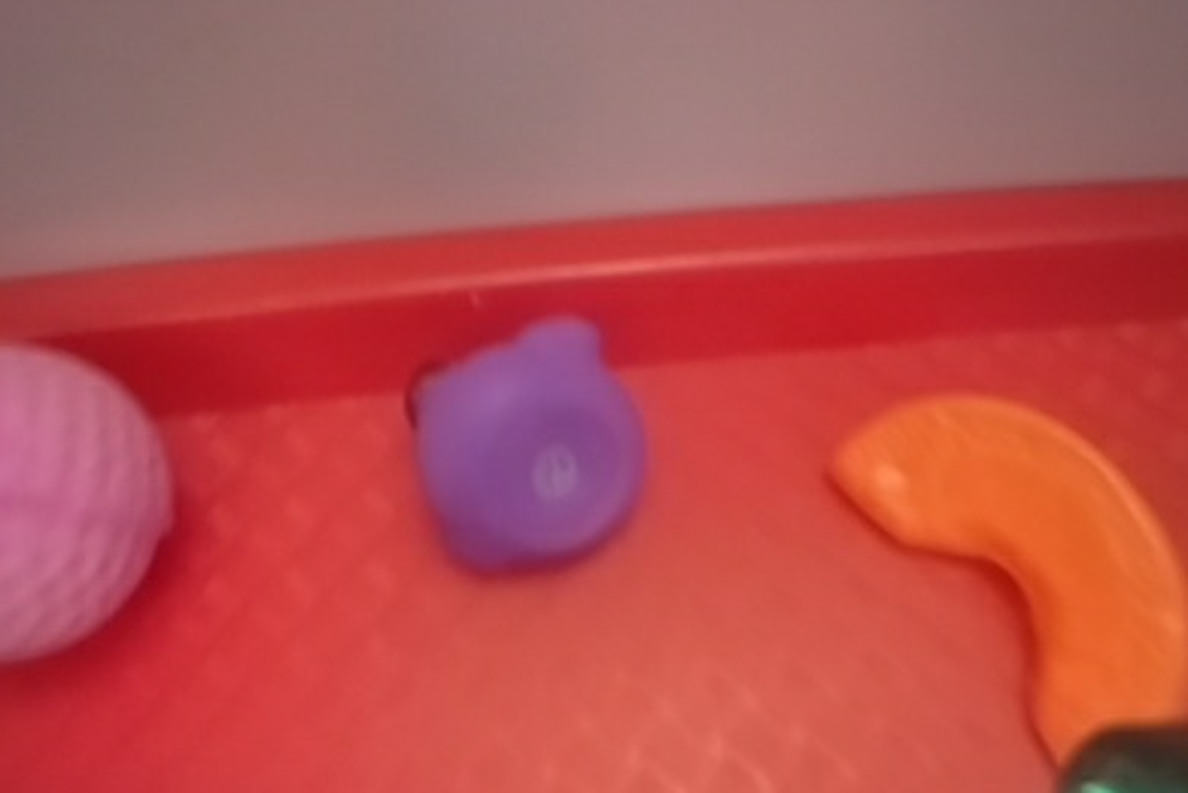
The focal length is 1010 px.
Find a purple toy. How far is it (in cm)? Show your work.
Position in the image: (530, 451)
Opposite edges: (426, 499), (634, 406)
Span in pixels = √((634 − 426)² + (499 − 406)²) = 228 px
Real span ≈ 3.1 cm
Depth = focal length × real span / span in pixels = 1010 × 3.1 / 228 = 13.7 cm
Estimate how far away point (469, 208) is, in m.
0.151
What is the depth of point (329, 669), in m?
0.138
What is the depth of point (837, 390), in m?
0.161
